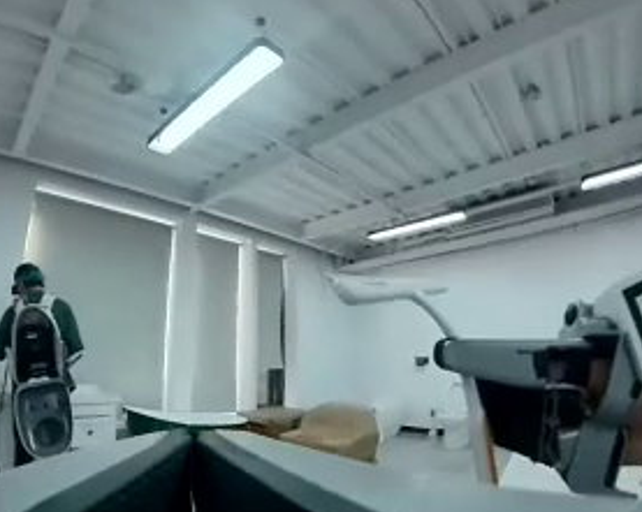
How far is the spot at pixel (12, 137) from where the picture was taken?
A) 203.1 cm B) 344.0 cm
A

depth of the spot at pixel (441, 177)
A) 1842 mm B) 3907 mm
B

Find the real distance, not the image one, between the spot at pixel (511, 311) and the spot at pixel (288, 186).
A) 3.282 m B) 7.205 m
A

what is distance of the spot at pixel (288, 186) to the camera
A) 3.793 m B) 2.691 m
A

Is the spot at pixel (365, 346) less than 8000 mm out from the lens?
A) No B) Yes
B

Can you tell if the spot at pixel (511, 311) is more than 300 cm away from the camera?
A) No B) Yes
B

